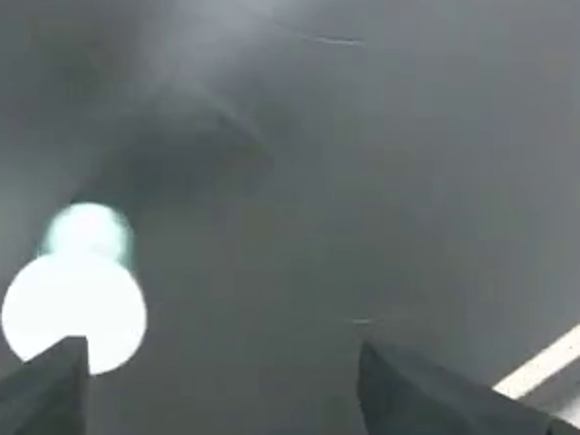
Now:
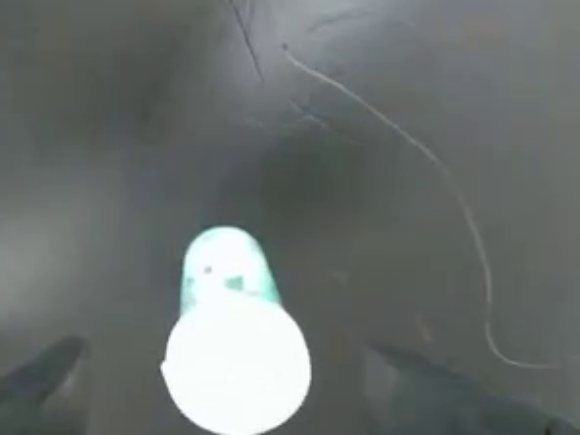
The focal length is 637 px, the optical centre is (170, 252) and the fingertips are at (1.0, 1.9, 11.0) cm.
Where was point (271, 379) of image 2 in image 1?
[105, 319]
